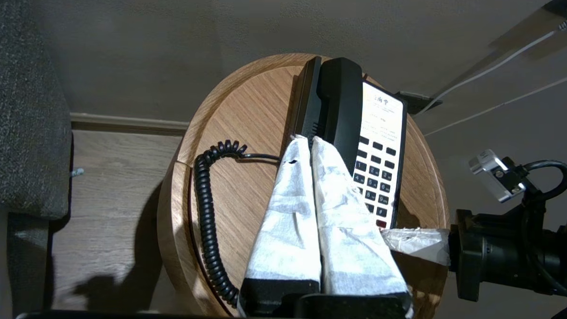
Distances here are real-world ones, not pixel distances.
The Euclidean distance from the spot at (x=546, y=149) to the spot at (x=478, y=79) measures 286 millimeters.
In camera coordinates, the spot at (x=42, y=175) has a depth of 444 millimeters.
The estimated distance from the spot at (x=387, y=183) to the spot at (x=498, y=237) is 131 millimeters.
